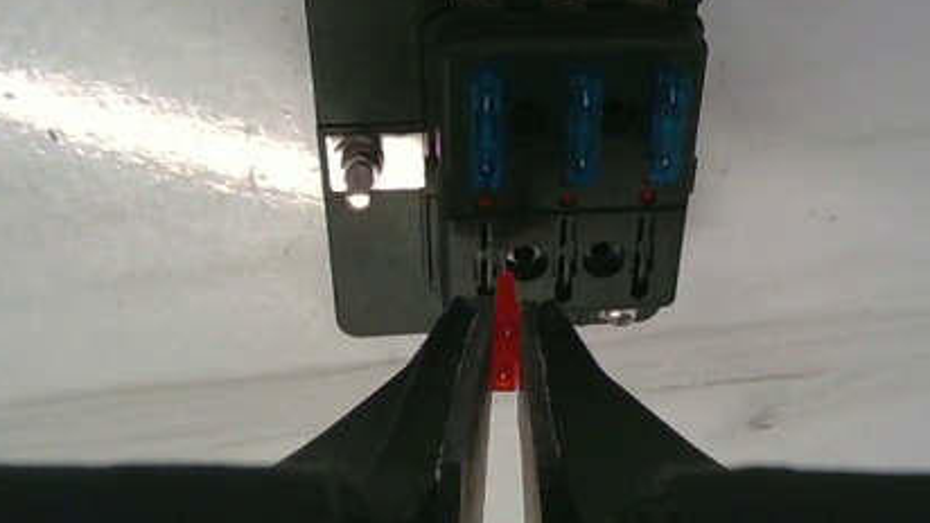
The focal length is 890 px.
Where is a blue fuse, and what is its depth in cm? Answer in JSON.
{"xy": [673, 86], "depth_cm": 14.6}
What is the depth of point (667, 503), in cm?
4.0
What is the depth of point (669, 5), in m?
0.159
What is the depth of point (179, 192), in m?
0.174
